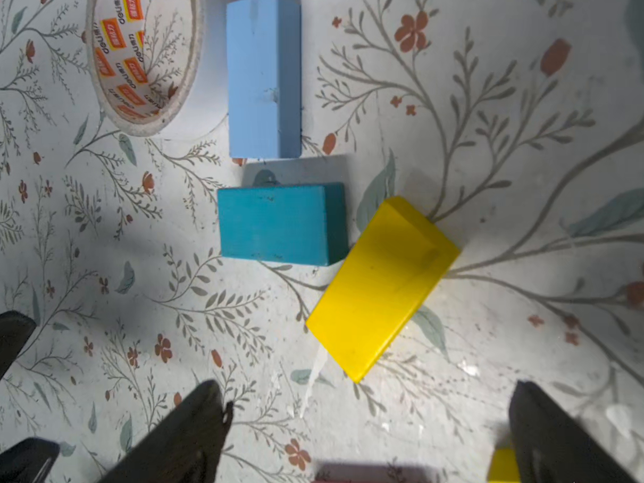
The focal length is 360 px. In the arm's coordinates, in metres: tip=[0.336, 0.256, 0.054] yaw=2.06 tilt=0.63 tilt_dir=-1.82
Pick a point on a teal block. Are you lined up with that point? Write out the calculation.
Teal block: at (278, 223)
Spot straight below the gripper: (430, 335)
Offset right in the picture: about -0.060 m
Offset up in the picture: about 0.039 m
Picture right, in the arm's axes = (cos(yaw), sin(yaw)) = (cos(2.06), sin(2.06)) = (-0.470, 0.883)
Picture up, in the arm's axes = (-sin(yaw), cos(yaw)) = (-0.883, -0.470)
Move = offset right * picture right + offset up * picture up = -0.060 * (-0.470, 0.883) + 0.039 * (-0.883, -0.470) = (-0.006, -0.071) m
Goal = tip + move = (0.336, 0.256) + (-0.006, -0.071) = (0.330, 0.185) m
Distance to move = sqrt((-0.006)^2 + (-0.071)^2) = 0.071 m
Lined up (within 0.02 m)? 0.071 >= 0.02, so no
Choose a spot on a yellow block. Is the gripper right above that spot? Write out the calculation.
Yellow block: at (402, 256)
Spot straight below the gripper: (430, 335)
Offset right in the picture: about -0.004 m
Offset up in the picture: about 0.031 m
Picture right, in the arm's axes = (cos(yaw), sin(yaw)) = (cos(2.06), sin(2.06)) = (-0.470, 0.883)
Picture up, in the arm's axes = (-sin(yaw), cos(yaw)) = (-0.883, -0.470)
Move = offset right * picture right + offset up * picture up = -0.004 * (-0.470, 0.883) + 0.031 * (-0.883, -0.470) = (-0.025, -0.018) m
Goal = tip + move = (0.336, 0.256) + (-0.025, -0.018) = (0.311, 0.238) m
Distance to move = sqrt((-0.025)^2 + (-0.018)^2) = 0.031 m
Lined up (within 0.02 m)? 0.031 >= 0.02, so no
